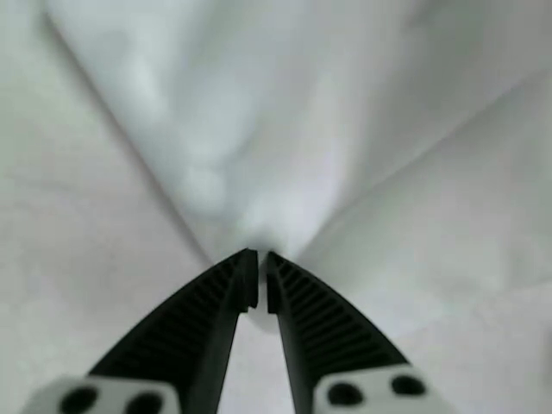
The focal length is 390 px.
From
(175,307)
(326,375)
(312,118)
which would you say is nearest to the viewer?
(326,375)

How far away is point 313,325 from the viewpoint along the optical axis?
0.317 ft

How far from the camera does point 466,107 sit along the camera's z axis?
0.401 feet

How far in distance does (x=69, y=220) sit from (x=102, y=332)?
0.151ft

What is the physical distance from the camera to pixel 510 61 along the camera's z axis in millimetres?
118

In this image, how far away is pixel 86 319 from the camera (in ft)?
0.492

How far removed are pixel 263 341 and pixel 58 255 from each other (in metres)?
0.082

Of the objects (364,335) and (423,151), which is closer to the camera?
(364,335)

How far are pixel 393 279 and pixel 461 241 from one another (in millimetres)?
27

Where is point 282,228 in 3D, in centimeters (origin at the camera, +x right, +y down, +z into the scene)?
(0.2, 0.7, 13.4)

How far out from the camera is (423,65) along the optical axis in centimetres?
11.9

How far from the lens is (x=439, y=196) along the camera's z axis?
13.0 cm

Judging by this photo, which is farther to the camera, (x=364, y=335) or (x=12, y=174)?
(x=12, y=174)

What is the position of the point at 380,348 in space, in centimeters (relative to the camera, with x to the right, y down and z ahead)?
(2.4, 3.2, 8.9)

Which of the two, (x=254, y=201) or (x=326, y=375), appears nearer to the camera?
(x=326, y=375)

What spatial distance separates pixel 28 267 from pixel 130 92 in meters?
0.077

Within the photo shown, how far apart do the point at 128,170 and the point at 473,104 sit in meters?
0.114

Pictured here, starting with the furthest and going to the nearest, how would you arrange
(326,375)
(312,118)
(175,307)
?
(312,118) → (175,307) → (326,375)

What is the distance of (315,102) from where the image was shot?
123 mm

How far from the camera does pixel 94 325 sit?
15.1 cm

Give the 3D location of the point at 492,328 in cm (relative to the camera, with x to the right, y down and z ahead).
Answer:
(7.9, 4.4, 14.4)

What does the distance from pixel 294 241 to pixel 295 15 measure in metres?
0.071

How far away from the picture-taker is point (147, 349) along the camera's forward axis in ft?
0.287
